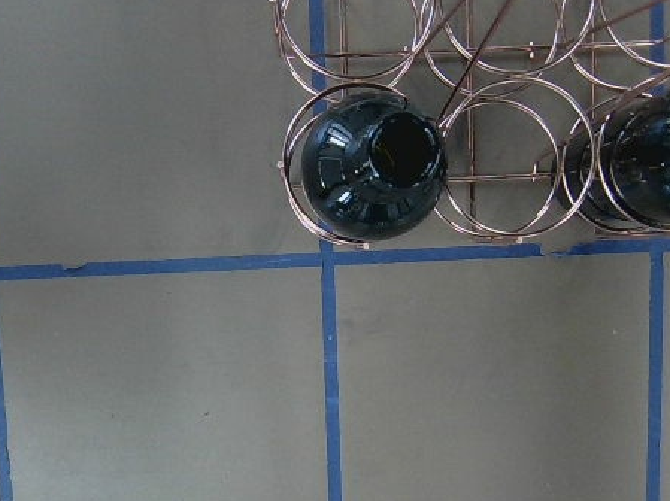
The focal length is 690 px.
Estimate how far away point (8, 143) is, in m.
0.484
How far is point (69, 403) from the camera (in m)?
0.506
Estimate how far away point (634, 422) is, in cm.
51.0
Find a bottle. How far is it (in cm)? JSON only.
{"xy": [372, 155], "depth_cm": 23.7}
